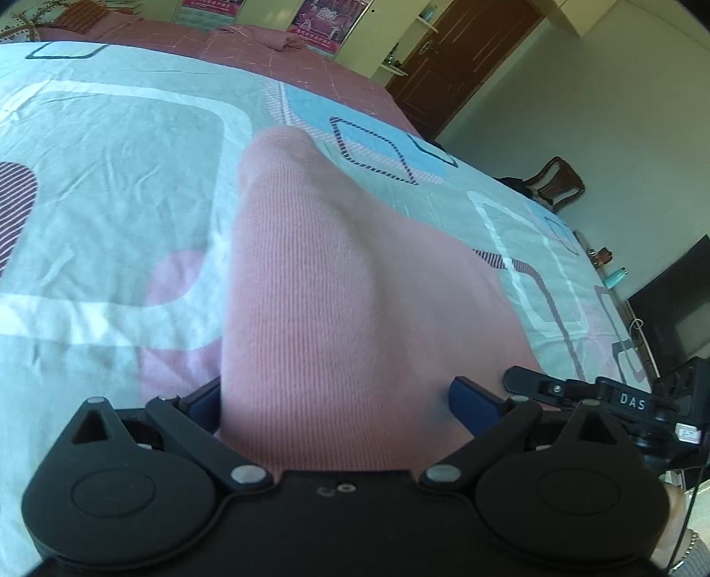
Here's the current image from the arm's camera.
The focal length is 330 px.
**So which is further, the patterned bedsheet at (111, 187) or the wooden chair at (554, 182)?**
The more distant is the wooden chair.

**distance from camera to the pink ribbed garment at (337, 284)?**
Depth: 13.2 centimeters.

**Is pixel (404, 45) nearer to the camera than the pink blanket at (275, 40), or the other way round?**
Pretty sure it's the pink blanket at (275, 40).

**Am I right that pixel (588, 333) is closer to the camera than pixel (550, 72), or not?**
yes

**Which is closer to the camera if you compare pixel (172, 58) and pixel (390, 288)?**
Pretty sure it's pixel (390, 288).

**I'd like the distance from the camera to pixel (453, 36).**
The camera is 212.3 centimeters from pixel (453, 36).

**Work out how far pixel (340, 99) is from the camera's viewpoint.**
Roughly 109.2 centimeters from the viewpoint.

